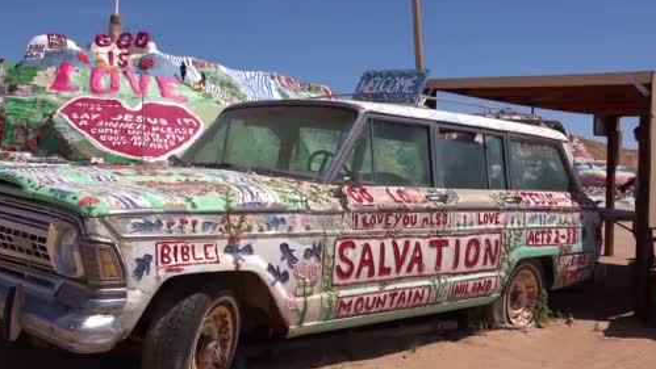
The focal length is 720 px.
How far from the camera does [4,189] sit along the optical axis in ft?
11.9

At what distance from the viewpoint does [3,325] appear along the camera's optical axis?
3352 mm

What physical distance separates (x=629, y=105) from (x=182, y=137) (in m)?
15.3

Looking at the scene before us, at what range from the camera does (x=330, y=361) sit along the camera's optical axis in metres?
4.87

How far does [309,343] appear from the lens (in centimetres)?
496

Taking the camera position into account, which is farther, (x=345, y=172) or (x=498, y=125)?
(x=498, y=125)

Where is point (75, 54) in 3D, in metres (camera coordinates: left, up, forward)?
(8.29, 4.28, 23.56)

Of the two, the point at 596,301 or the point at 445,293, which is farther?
the point at 596,301

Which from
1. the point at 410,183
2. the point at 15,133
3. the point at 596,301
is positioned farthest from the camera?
the point at 15,133

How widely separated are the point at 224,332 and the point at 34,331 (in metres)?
0.99

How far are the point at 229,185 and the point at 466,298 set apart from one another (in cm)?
234

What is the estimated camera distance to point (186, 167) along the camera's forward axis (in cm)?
464

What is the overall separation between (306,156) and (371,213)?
54 cm

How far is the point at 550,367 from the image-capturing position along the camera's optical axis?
514cm

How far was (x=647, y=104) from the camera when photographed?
6776 mm

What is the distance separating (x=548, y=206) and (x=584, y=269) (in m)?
0.98

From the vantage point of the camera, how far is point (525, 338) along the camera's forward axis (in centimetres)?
595

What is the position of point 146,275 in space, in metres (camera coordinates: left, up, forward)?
(0.84, -0.42, 3.33)

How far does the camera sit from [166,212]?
343 centimetres

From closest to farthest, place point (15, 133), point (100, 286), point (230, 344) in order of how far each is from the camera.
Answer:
1. point (100, 286)
2. point (230, 344)
3. point (15, 133)

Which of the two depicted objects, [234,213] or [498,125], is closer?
[234,213]

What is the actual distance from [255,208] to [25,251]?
1170mm

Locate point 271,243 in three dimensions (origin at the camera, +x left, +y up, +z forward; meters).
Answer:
(0.31, -0.32, 3.91)
